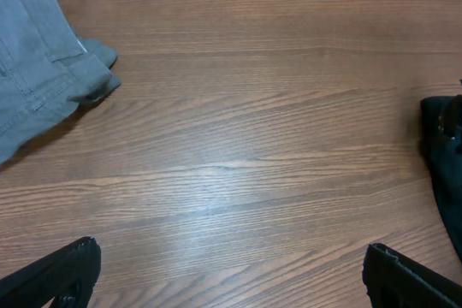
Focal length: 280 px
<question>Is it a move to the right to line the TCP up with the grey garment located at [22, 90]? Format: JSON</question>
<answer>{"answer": false}</answer>
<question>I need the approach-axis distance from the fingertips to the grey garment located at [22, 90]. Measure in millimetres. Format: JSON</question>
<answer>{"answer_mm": 265}</answer>
